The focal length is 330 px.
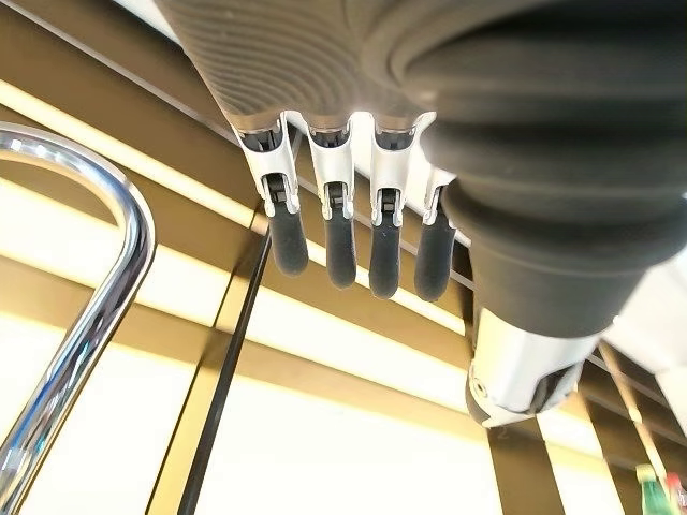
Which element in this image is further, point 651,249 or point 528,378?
point 528,378

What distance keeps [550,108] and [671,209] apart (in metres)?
0.04

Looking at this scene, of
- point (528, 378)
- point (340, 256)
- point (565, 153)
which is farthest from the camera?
point (340, 256)

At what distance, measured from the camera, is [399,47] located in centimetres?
6.3

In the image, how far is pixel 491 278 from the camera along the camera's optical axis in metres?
0.10

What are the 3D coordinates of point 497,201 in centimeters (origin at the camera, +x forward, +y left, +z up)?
(7.6, -3.3, 1.7)

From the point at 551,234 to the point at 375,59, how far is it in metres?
0.05

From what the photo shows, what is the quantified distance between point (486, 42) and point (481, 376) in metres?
0.12

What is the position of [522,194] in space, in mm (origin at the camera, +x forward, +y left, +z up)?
(68, -35, 17)

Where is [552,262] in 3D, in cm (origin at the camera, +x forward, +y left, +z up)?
(7.6, -4.6, 0.3)

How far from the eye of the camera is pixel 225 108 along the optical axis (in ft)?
0.34

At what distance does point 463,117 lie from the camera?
0.215 feet

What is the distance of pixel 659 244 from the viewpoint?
6.8cm

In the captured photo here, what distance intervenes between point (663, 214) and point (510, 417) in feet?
0.35

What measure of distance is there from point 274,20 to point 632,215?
83mm

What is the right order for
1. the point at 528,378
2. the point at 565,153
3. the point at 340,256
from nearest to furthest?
the point at 565,153 < the point at 528,378 < the point at 340,256

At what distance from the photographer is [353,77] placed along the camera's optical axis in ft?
0.27

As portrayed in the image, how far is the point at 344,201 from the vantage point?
0.543 feet

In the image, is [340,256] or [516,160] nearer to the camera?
[516,160]

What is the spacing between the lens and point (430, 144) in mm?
73

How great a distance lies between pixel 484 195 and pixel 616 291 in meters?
0.04

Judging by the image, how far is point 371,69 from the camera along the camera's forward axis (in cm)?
7.5
